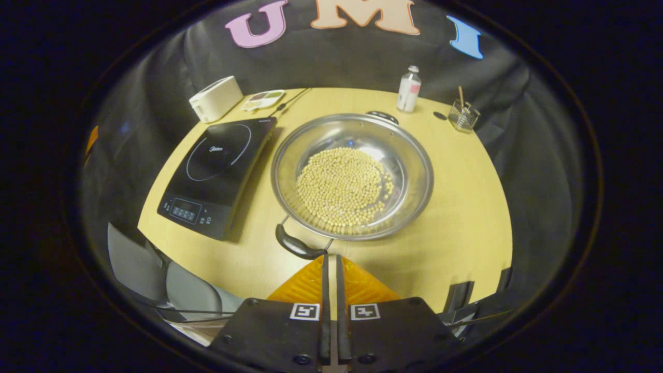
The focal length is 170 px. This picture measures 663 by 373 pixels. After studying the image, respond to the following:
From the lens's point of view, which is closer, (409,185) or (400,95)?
(409,185)

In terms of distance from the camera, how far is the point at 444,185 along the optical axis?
29.9cm

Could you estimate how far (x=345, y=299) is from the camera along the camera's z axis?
0.251ft

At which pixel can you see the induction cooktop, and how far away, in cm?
(220, 173), 28.5 cm

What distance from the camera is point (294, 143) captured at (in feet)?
0.960

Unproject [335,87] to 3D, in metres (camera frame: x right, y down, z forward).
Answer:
(0.012, -0.468, 0.549)

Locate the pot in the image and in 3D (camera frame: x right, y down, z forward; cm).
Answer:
(352,176), at (3.7, -2.9, 29.9)

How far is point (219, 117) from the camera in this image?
0.495m

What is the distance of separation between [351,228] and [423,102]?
24.05 inches

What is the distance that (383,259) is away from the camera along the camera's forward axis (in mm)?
231

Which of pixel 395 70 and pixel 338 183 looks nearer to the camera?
pixel 338 183

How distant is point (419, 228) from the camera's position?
254 mm

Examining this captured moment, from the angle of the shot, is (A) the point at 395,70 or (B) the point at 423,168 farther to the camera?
(A) the point at 395,70

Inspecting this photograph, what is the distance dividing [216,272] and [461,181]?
56.6cm

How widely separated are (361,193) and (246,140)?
0.286 metres

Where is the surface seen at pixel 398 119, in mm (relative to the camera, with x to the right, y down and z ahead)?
(197, -240, 426)

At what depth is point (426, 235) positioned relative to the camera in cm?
24.5

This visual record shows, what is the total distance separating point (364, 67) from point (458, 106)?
367mm

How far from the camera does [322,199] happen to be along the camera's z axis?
27.9 centimetres
